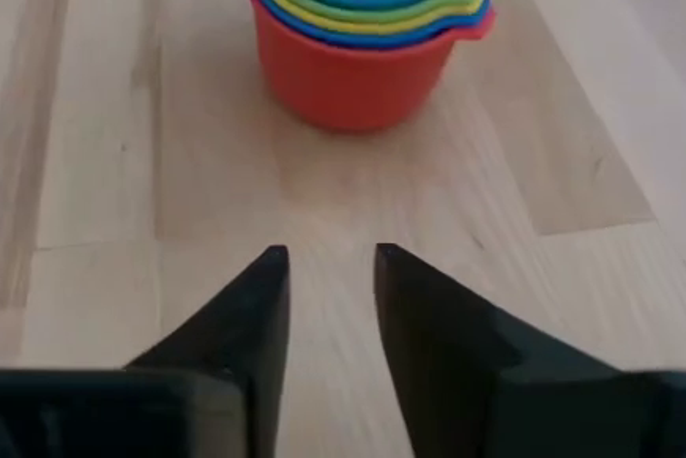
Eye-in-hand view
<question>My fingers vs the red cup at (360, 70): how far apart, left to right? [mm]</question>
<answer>right 16</answer>
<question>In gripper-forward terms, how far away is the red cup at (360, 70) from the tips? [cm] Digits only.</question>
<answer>7.8</answer>
